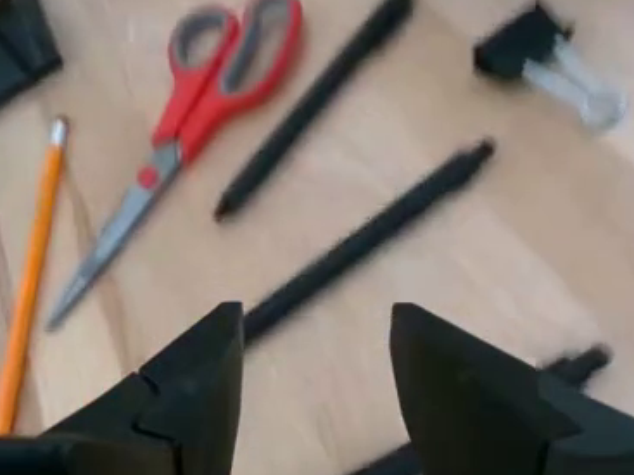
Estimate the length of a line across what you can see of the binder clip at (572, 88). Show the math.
Actual size ≈ 5.5 cm
Endpoints: (500, 28), (614, 123)
Size in the image = √((614 − 500)² + (123 − 28)²) = 148 px
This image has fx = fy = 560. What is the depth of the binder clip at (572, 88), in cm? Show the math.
Distance = focal length × actual size ÷ size in the image = 560 × 5.5 ÷ 148 = 20.8 cm
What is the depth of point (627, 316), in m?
0.169
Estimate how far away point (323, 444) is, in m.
0.184
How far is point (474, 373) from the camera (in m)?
0.073
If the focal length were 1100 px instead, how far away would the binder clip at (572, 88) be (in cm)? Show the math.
Distance = focal length × actual size ÷ size in the image = 1100 × 5.5 ÷ 148 = 40.9 cm
